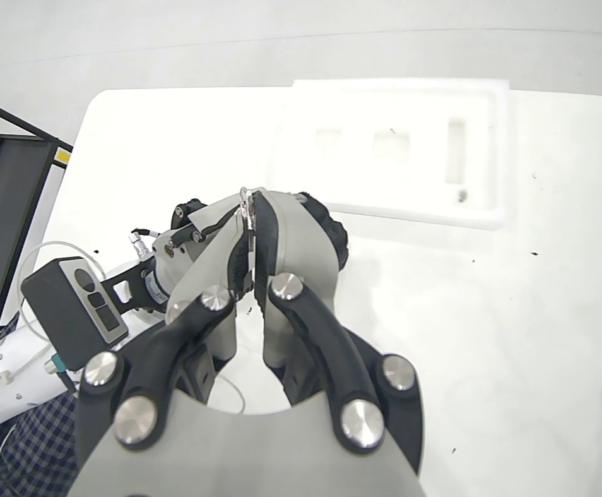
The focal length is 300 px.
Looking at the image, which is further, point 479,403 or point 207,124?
point 207,124

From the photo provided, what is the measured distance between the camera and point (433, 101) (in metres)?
0.43

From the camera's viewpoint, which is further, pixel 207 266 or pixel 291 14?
pixel 291 14

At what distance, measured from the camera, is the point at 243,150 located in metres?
0.51

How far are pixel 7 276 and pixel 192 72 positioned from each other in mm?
1154

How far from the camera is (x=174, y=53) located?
137.5cm

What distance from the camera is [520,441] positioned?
0.40 m

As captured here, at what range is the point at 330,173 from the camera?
448 millimetres

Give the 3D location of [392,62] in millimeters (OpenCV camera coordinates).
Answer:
(365, -731, 1148)

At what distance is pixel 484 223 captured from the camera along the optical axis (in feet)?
1.37

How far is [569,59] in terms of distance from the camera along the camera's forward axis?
40.07 inches

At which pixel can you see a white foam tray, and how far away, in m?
[484, 156], 0.417 m

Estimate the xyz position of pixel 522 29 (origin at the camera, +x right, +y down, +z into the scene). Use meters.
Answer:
(0.829, -0.801, 1.063)

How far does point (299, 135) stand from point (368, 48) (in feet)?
3.28

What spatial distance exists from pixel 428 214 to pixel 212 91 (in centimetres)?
44.4

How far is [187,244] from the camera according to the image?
232 mm

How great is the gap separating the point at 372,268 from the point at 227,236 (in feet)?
1.21

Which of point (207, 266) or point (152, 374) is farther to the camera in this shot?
point (207, 266)
